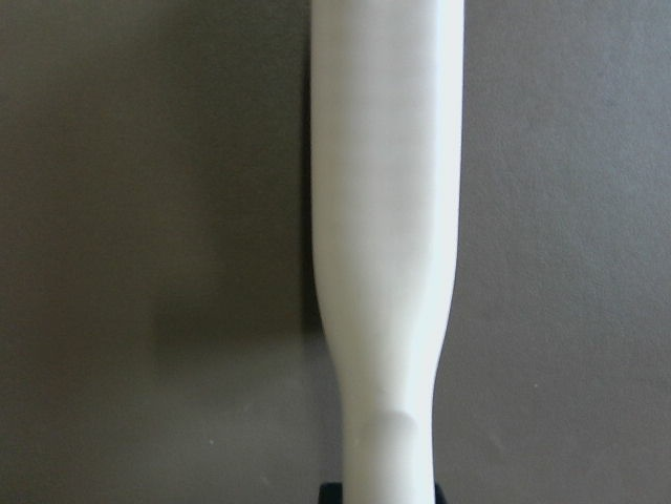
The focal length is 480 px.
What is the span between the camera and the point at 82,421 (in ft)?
0.609

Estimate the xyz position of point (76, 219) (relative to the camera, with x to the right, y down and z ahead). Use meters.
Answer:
(-0.098, -0.011, 0.182)

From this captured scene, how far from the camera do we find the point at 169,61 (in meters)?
0.179

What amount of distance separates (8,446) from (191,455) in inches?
2.75

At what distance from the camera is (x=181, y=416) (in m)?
0.187

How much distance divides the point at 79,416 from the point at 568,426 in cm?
19.1

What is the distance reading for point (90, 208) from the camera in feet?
0.596

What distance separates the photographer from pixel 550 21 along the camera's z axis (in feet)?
0.599

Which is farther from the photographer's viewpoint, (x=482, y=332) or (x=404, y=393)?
(x=482, y=332)

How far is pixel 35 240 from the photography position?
18.2 cm

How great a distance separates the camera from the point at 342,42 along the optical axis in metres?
0.130

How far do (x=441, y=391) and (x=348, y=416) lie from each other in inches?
3.09

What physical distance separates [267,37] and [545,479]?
0.202 meters

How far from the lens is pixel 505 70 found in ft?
0.601

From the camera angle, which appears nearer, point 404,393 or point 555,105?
point 404,393

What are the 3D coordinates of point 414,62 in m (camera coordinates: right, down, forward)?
(0.020, -0.049, 0.126)

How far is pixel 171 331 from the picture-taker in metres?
0.185

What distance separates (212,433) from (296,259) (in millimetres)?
75

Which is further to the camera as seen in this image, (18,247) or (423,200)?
(18,247)

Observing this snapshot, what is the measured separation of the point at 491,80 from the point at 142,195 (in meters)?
0.138

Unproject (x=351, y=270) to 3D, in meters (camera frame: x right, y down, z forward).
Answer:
(0.004, 0.005, 0.124)
